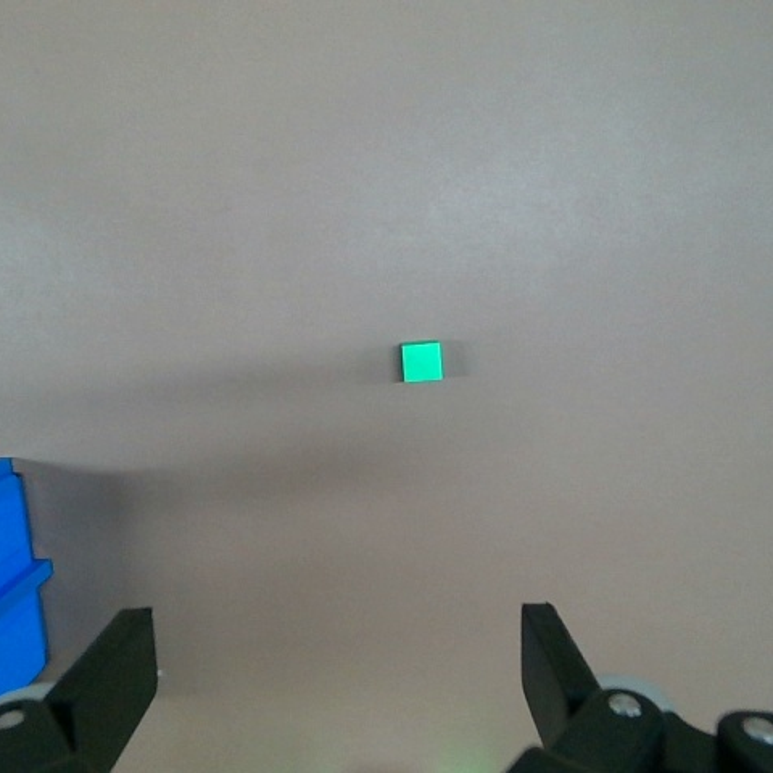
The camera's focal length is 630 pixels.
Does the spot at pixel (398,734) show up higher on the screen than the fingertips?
No.
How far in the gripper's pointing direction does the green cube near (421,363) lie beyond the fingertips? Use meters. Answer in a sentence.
Depth-wise, along the approach, the green cube near (421,363) lies in front of the fingers by 0.434 m.
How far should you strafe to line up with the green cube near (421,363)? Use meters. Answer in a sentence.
With respect to the gripper tips, the lateral displacement of the green cube near (421,363) is 0.053 m to the right.
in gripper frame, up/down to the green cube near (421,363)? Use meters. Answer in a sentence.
For the arm to point straight at the green cube near (421,363), its up/down shift in the gripper's own frame is 0.034 m up.
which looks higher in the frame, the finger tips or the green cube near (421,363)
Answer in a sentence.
In the frame, the green cube near (421,363) appears higher than the finger tips.
